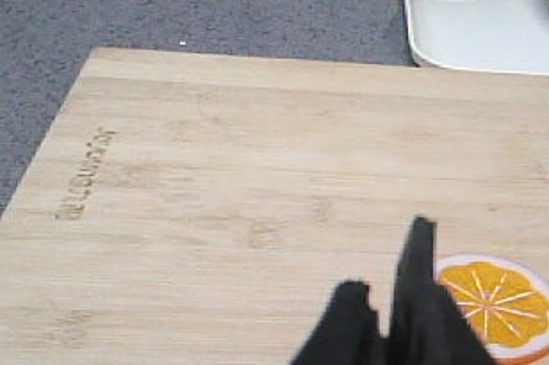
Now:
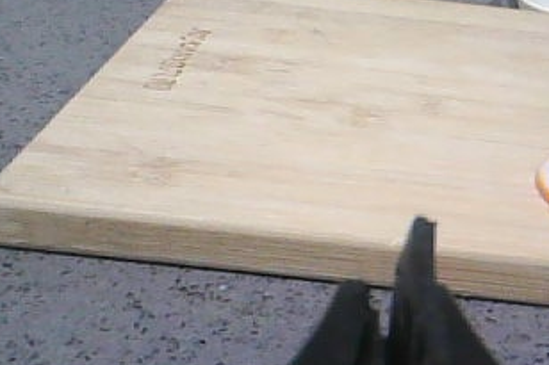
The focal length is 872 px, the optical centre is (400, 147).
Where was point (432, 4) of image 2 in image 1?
[327, 68]
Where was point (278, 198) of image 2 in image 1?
[182, 348]
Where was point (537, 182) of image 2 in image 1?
hidden
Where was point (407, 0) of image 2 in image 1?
[303, 65]
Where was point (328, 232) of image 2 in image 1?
out of view
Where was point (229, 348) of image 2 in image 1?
out of view
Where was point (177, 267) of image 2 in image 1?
out of view
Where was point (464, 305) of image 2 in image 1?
out of view
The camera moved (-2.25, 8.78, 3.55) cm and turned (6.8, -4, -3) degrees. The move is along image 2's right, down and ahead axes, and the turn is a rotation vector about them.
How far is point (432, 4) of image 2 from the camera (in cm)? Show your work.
In image 1: (327, 68)
Lens distortion: small
Corrected for the turn = (327, 68) rotated by (-6.8, 4, 3) degrees = (390, 170)
Parallax in y = 170 − 4 = 166 px
Pixels from centre = 170 − 147 = 23 px
Depth = (focal length × move down − pixels from centre × move ahead) ÷ parallax = (872 × 8.78 − 23 × 3.55) ÷ 166 = (7656.16 − 81.65) ÷ 166 = 7574.51 ÷ 166 = 45.6 cm
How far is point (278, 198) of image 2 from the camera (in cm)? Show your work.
In image 1: (182, 348)
Lens distortion: small
Corrected for the turn = (182, 348) rotated by (-6.8, 4, 3) degrees = (226, 446)
Parallax in y = 446 − 198 = 248 px
Pixels from centre = 446 − 147 = 299 px
Depth = (focal length × move down − pixels from centre × move ahead) ÷ parallax = (872 × 8.78 − 299 × 3.55) ÷ 248 = (7656.16 − 1061.45) ÷ 248 = 6594.71 ÷ 248 = 26.6 cm
